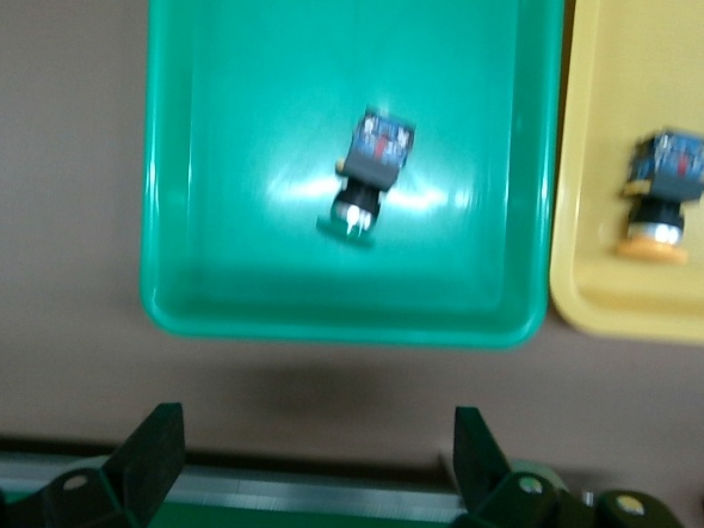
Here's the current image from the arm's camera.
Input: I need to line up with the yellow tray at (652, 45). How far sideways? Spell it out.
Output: Right by twenty-one centimetres.
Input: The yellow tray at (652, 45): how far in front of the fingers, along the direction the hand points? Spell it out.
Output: Sixteen centimetres.
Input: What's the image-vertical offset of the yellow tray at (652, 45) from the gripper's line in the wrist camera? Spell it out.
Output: Up by eighteen centimetres.
